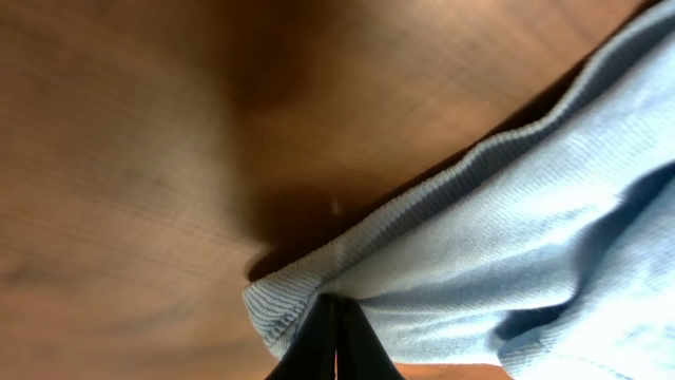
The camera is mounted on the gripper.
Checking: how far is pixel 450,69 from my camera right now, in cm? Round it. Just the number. 7
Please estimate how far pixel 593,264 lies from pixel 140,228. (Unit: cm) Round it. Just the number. 12
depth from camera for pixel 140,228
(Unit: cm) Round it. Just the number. 8
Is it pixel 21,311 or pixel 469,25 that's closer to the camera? pixel 469,25
